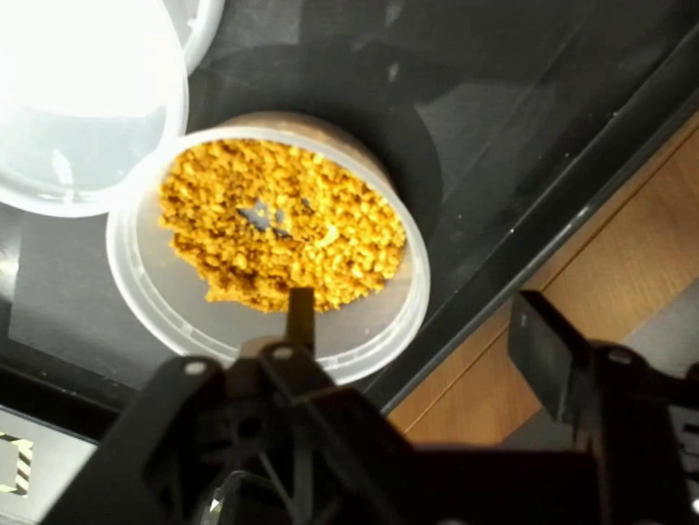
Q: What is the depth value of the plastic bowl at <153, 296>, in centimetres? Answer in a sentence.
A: From the lens, the plastic bowl at <153, 296> is about 22.8 centimetres away.
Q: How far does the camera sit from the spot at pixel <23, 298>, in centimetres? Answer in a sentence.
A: The depth of the spot at pixel <23, 298> is 27.9 centimetres.
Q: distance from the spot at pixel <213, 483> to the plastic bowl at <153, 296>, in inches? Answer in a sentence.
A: The vector from the spot at pixel <213, 483> to the plastic bowl at <153, 296> has a length of 5.1 inches.
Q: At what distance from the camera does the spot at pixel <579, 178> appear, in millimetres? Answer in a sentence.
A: The distance between the lens and the spot at pixel <579, 178> is 204 millimetres.
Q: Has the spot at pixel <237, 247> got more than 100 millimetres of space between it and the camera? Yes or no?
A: Yes
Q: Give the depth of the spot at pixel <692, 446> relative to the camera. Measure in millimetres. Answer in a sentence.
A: Along the camera's viewing axis, the spot at pixel <692, 446> is 118 millimetres out.
